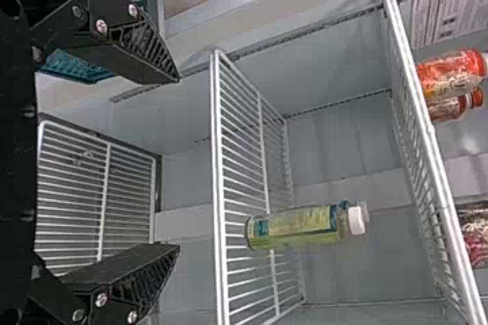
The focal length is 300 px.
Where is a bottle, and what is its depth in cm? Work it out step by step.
Position in the image: (452, 73)
Edge pixels: (458, 50), (470, 90)
Apparent size = √((470 − 458)² + (90 − 50)²) = 42 px
Physical size ≈ 5.9 cm
Distance = focal length × physical size / apparent size = 300 × 5.9 / 42 = 42.1 cm
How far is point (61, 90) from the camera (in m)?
0.585
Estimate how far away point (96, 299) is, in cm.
10.0
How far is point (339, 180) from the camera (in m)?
0.713
